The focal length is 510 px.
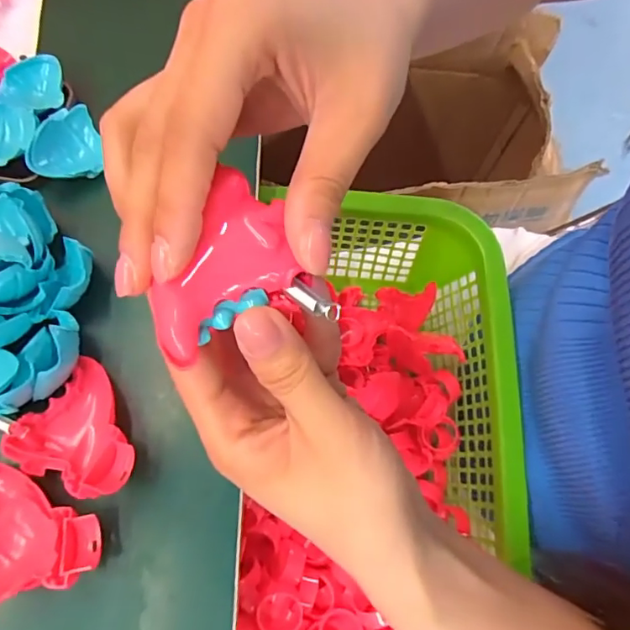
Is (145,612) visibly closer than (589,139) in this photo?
Yes

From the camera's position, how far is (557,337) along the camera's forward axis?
1.012 feet

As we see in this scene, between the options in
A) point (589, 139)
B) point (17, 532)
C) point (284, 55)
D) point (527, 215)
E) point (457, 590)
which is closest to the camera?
point (284, 55)

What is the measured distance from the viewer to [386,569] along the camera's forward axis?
0.605ft

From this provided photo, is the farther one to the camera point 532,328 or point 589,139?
point 589,139

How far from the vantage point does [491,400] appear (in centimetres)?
34.2

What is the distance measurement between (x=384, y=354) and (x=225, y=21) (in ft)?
0.969

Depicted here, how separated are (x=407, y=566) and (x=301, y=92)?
6.55 inches

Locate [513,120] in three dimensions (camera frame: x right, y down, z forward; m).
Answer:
(0.340, -0.334, 0.878)

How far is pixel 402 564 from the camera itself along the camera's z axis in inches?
7.23

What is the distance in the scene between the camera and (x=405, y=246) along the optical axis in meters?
0.399

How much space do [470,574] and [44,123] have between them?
0.317m

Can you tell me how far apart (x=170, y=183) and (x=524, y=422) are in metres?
0.261

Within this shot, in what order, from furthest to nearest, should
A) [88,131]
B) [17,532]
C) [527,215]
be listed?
[527,215] > [88,131] > [17,532]

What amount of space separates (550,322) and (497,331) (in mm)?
40

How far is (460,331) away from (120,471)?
256 millimetres

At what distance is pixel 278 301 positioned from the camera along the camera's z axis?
16.9 centimetres

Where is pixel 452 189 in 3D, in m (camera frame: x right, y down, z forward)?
(0.161, -0.148, 0.600)

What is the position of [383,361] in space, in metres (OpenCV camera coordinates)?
(0.053, 0.036, 0.402)

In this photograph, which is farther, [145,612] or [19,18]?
[19,18]

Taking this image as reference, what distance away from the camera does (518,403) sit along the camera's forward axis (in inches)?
12.65

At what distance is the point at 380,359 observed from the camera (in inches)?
15.88

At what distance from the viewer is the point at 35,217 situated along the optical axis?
27.2 centimetres
